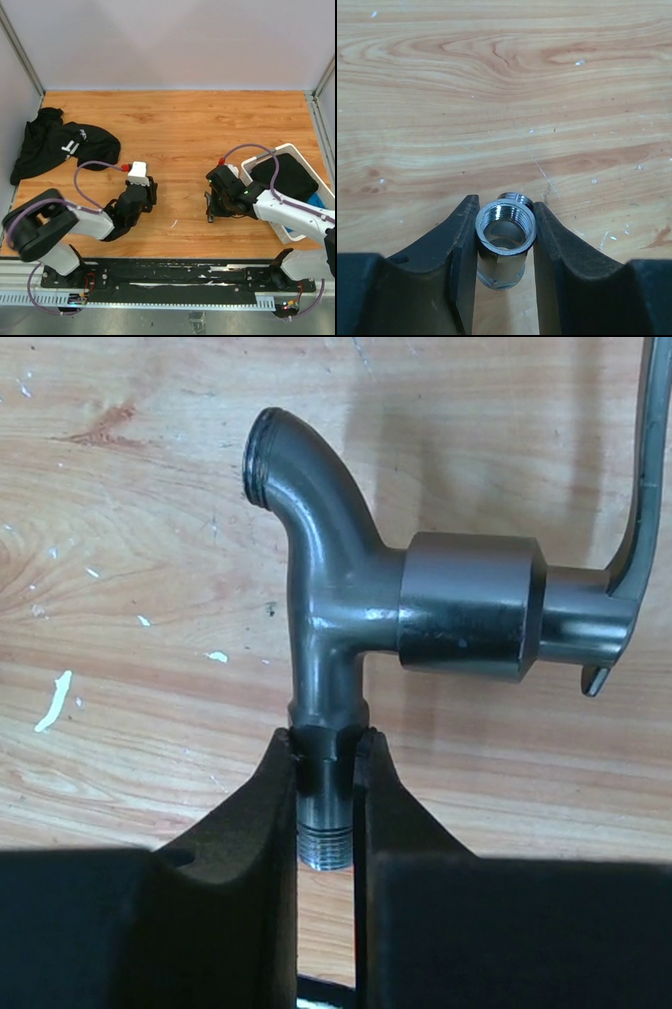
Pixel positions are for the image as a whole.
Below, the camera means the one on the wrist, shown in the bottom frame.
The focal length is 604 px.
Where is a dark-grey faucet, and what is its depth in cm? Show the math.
Location: (340, 610)
Edges: (291, 633), (648, 580)
Size in the image = √((648 − 291)² + (633 − 580)²) = 361 px
Actual size ≈ 7.0 cm
Distance from the camera = focal length × actual size ÷ size in the image = 604 × 7.0 ÷ 361 = 11.7 cm
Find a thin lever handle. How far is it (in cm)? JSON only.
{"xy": [648, 477], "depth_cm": 11.0}
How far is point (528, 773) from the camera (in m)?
0.18
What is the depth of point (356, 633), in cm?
12.0
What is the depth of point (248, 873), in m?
0.07
